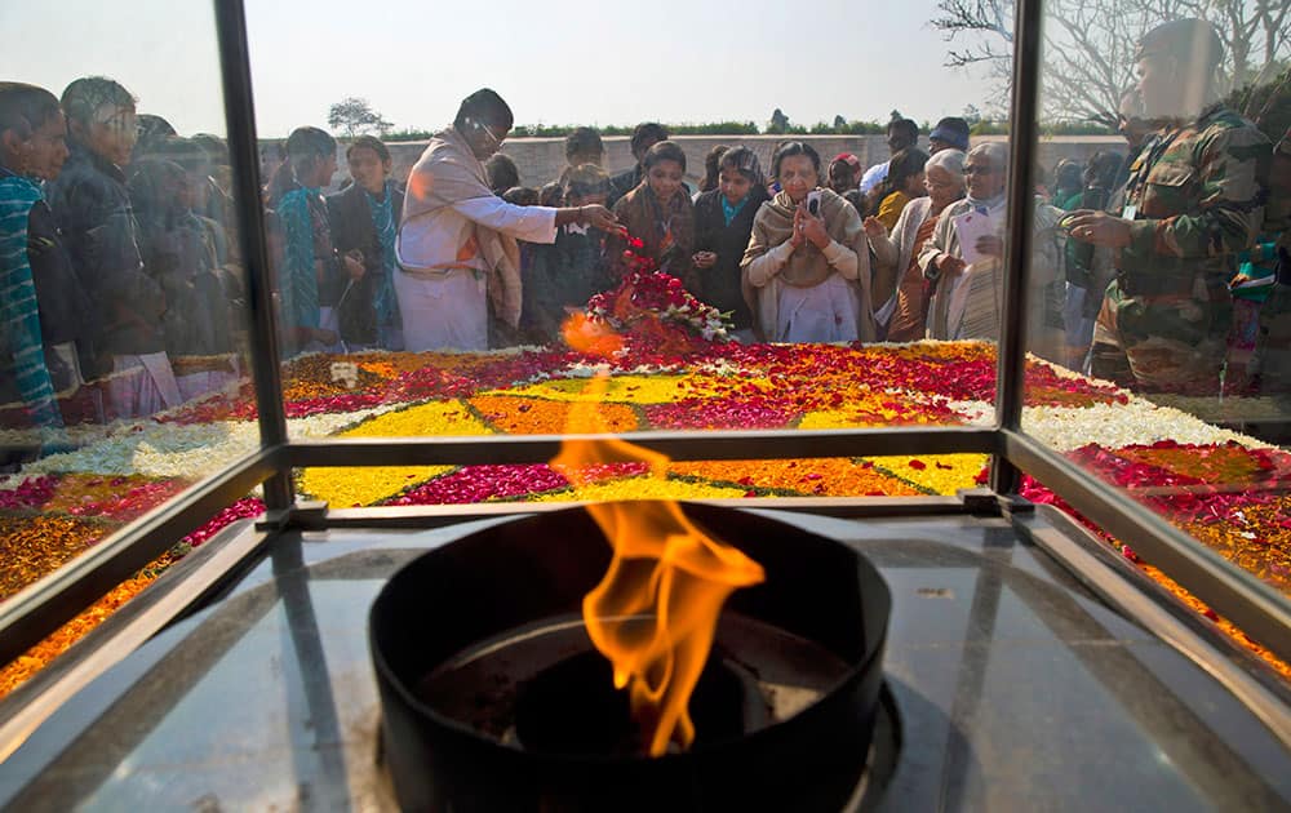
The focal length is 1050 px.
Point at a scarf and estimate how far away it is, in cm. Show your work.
Pixel: (460, 185)
Edge pixels: (429, 143), (519, 321)
Size in the image = √((519 − 429)² + (321 − 143)²) = 199 px
Actual size ≈ 90.2 cm
Depth = focal length × actual size ÷ size in the image = 1050 × 90.2 ÷ 199 = 475.9 cm
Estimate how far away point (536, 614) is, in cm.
174.4
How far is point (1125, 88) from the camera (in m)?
2.16
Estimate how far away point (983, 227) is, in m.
4.60
